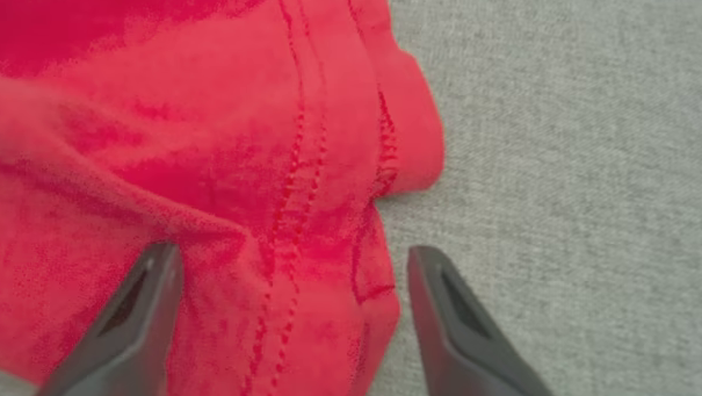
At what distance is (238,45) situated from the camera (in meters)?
0.144

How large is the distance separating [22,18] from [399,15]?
101 mm

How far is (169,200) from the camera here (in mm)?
111

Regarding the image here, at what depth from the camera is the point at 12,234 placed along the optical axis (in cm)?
9.9

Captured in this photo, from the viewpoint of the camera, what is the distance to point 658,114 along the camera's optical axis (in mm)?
161

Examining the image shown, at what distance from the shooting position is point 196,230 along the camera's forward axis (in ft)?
0.355

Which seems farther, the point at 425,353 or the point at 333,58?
the point at 333,58

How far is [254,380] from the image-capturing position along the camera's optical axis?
0.100 m

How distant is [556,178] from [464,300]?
0.062 metres

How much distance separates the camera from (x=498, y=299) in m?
0.123

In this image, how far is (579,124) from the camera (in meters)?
0.154

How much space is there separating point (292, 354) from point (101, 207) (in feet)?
0.150

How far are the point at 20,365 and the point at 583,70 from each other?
156 millimetres

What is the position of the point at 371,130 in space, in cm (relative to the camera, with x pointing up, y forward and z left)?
(1.4, 12.6, -0.4)

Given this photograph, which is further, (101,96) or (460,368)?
(101,96)

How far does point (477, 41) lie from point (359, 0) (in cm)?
3.5

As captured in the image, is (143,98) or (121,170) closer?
(121,170)

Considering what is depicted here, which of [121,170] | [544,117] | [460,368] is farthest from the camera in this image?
[544,117]

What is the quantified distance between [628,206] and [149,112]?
11.2cm

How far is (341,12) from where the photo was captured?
15.4 cm

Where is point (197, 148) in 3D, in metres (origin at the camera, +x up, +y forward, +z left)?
(0.010, 0.113, 0.031)

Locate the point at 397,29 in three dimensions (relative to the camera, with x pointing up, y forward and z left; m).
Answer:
(0.047, 0.166, -0.013)

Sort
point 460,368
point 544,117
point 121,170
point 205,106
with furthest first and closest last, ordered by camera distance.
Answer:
1. point 544,117
2. point 205,106
3. point 121,170
4. point 460,368
